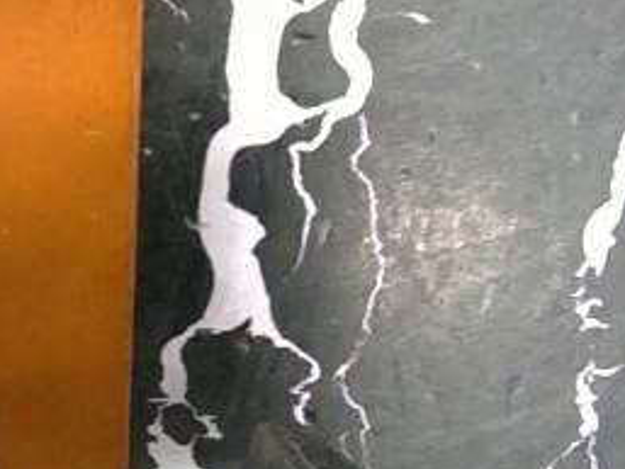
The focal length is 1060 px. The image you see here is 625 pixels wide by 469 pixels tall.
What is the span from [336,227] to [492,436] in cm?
4.3

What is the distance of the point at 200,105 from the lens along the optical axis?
0.477 ft

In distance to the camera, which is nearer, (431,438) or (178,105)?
(178,105)

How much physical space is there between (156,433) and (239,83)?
56 mm

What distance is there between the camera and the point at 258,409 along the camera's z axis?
0.16 m

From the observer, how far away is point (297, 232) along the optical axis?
15.4cm

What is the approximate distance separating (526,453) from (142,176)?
2.93 inches

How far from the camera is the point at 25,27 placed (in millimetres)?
136

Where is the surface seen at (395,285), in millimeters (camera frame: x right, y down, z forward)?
(11, 8, 159)

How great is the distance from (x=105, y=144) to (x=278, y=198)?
26 millimetres

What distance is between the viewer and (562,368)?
0.17 metres

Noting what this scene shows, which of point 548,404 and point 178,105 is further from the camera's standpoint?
point 548,404

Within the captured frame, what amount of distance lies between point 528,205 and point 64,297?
2.63 inches

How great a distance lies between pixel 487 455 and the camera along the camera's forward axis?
171 mm

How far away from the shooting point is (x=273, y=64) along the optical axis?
5.71 inches

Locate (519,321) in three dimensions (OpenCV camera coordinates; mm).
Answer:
(29, 13, 164)

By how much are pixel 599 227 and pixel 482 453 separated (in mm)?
39

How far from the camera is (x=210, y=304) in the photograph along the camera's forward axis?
0.16 meters

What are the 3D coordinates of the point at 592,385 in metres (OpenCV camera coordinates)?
(0.041, 0.023, 0.169)

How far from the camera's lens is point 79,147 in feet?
0.47
